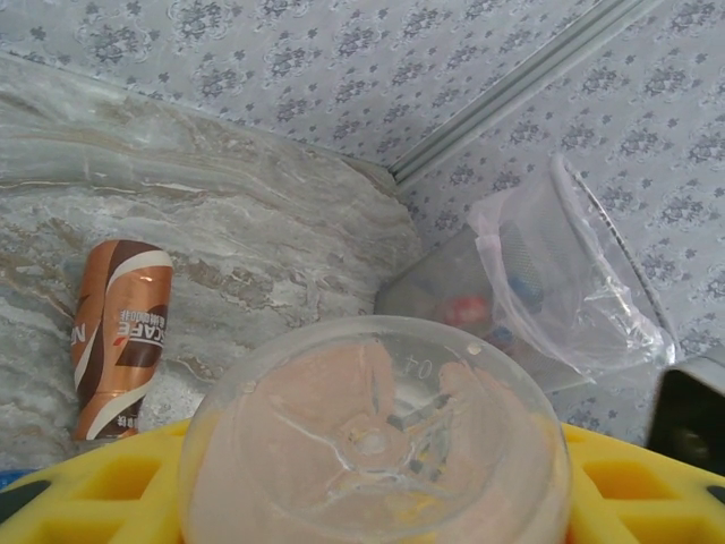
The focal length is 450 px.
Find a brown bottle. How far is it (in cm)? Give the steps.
Pixel: (119, 325)
Endpoints: (103, 438), (131, 242)
Span in the image = √((131 − 103)² + (438 − 242)²) = 198 px
Actual span ≈ 13.3 cm
Depth = focal length × actual span / span in the image = 450 × 13.3 / 198 = 30.2 cm
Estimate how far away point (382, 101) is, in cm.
67.1
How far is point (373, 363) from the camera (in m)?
0.083
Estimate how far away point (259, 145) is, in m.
0.583
